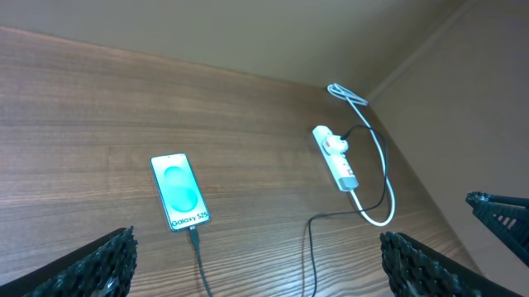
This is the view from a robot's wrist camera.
How far does the hand have to reach forward to get level with the phone at pixel x=180, y=194?
1: 1066 mm
2: 1948 mm
3: 583 mm
4: 319 mm
4
can u tell if the phone at pixel x=180, y=194 is left or right of gripper
1: left
2: right
1
